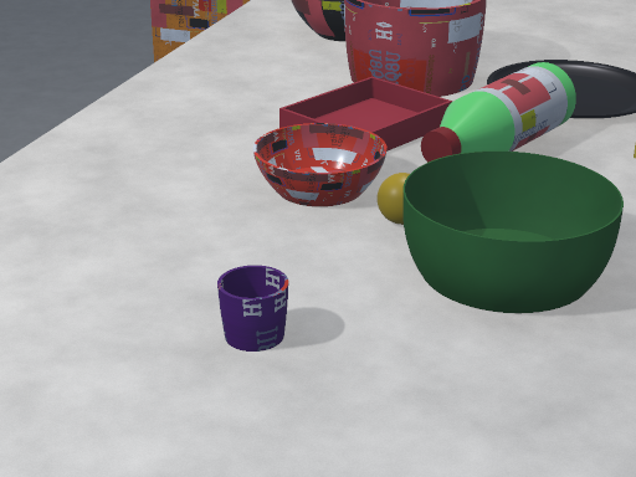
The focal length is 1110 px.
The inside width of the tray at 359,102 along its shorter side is 91 millimeters.
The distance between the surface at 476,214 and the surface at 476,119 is 106 millimeters.
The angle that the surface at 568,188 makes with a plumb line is 5 deg.
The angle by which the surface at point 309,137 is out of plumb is 20 deg.
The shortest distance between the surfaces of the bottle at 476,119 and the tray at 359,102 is 35 millimeters.
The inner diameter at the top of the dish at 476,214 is 140 millimeters.
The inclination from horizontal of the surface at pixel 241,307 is 87 deg.
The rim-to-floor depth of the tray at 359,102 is 20 millimeters.
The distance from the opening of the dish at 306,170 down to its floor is 32 millimeters.
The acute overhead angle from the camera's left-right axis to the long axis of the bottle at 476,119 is 49 deg.
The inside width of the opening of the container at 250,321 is 38 millimeters.
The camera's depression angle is 27 deg.
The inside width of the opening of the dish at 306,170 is 99 millimeters.
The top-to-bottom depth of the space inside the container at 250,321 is 30 millimeters.
